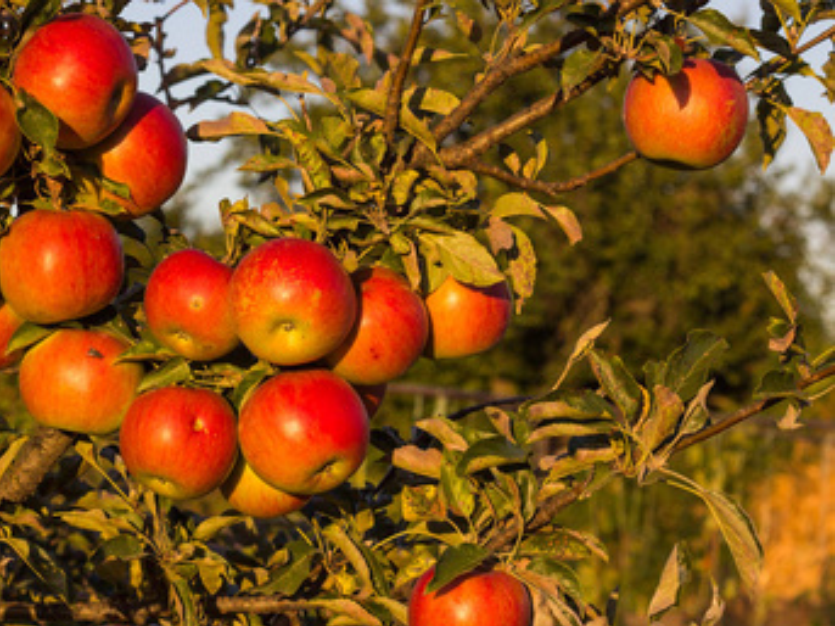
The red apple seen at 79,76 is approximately 3.0 in in width.
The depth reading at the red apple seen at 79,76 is 38.3 in.
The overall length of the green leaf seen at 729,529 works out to 3.1 in.
